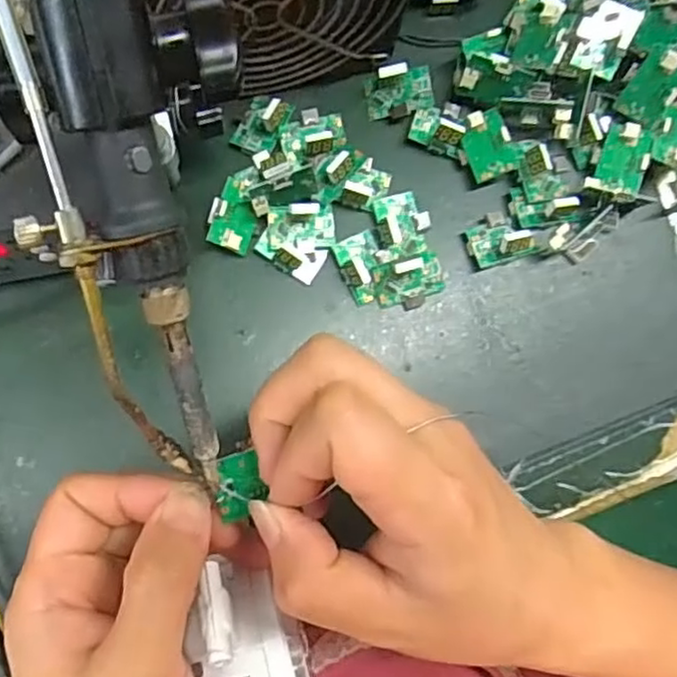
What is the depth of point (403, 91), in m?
0.31
